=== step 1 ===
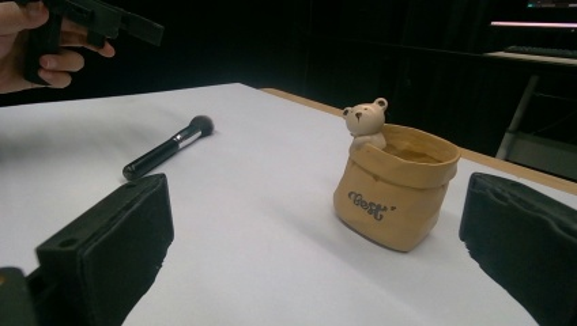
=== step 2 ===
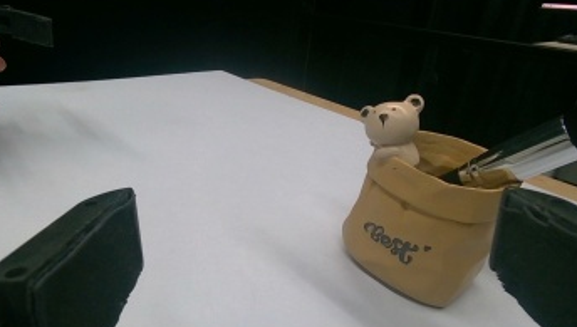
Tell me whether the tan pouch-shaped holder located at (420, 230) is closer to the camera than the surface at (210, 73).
Yes
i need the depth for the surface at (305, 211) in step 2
Roughly 28.0 cm from the viewpoint.
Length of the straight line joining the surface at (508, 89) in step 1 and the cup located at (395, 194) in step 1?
My estimate is 191.5 cm.
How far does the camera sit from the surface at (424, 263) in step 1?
Estimated at 21.7 cm.
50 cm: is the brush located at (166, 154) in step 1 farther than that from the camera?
No
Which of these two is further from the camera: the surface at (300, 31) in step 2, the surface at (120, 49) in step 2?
I'd go with the surface at (300, 31) in step 2.
